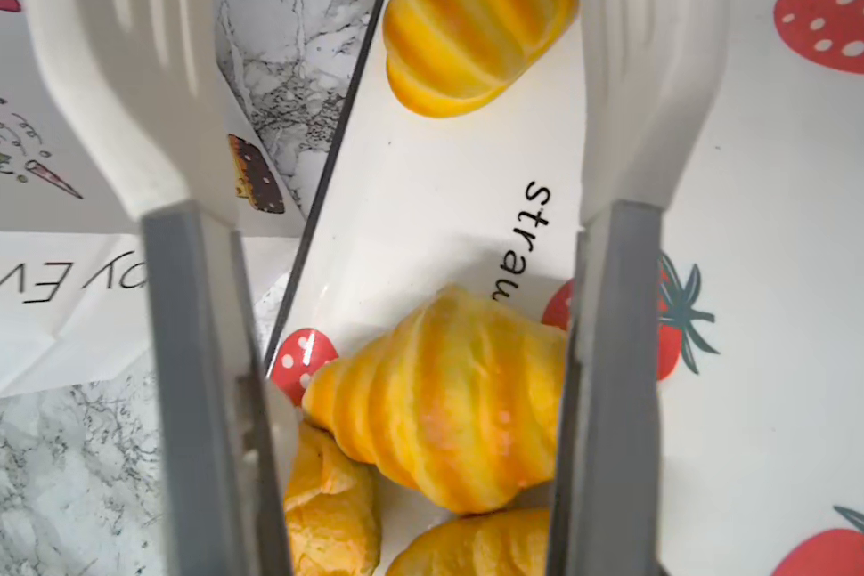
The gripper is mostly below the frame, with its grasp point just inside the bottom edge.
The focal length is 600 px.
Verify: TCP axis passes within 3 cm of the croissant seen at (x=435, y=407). no
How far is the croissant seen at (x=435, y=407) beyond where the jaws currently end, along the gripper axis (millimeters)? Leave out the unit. 103
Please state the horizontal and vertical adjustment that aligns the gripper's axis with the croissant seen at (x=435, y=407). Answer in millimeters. left 6, then down 72
